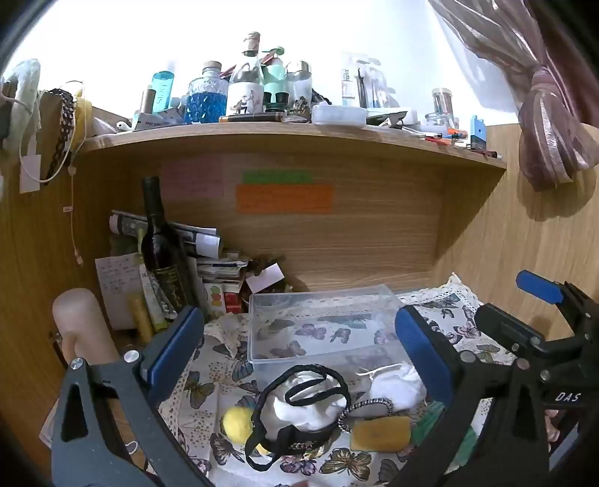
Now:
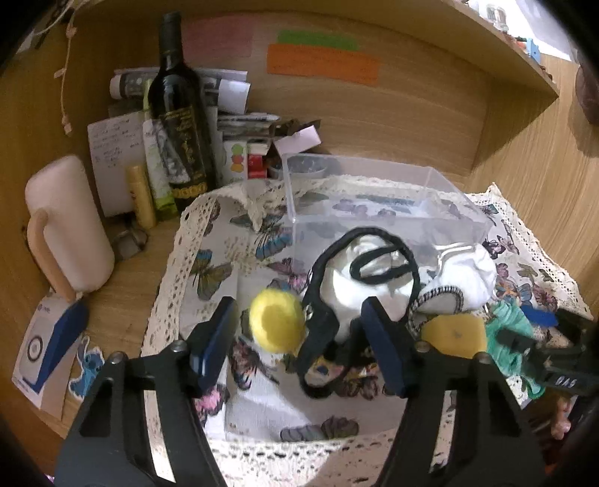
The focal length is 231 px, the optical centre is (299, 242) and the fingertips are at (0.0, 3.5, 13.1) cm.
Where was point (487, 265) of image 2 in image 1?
[413, 377]
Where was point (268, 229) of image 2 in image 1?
[241, 356]
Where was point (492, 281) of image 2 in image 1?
[421, 387]
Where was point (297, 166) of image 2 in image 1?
[266, 300]
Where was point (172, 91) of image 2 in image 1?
[159, 250]
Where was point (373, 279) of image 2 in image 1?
[303, 401]
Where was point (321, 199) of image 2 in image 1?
[287, 326]
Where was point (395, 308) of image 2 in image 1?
[323, 419]
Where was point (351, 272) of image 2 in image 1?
[285, 399]
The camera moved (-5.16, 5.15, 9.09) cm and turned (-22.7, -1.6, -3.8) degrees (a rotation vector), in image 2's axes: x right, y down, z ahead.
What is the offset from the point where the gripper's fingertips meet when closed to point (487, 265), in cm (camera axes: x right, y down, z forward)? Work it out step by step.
Same point in image 1: (413, 377)
Lens distortion: too large to triangulate
Depth by eye ~ 17.2 cm
Right of the camera ~ 18.9 cm
Down from the camera ~ 2.3 cm
Offset = (right, down, depth) - fingertips = (18.9, 2.3, 17.2) - (0.0, 3.5, 13.1) = (18.9, -1.2, 4.1) cm
If I closed now, would that point be between the fingertips? no
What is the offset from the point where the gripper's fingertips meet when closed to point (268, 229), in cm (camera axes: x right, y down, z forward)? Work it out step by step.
Same point in image 1: (241, 356)
Lens distortion: too large to triangulate
Depth by eye ~ 29.0 cm
Right of the camera = (x - centre x) * depth / focal length = (268 - 299) * 29.0 / 231 = -3.9 cm
Down from the camera = (y - centre y) * depth / focal length = (229 - 242) * 29.0 / 231 = -1.6 cm
Offset = (right, down, depth) - fingertips = (-3.9, -1.6, 29.0) - (0.0, 3.5, 13.1) = (-3.9, -5.1, 15.9) cm
If I closed now, would that point be between the fingertips? no
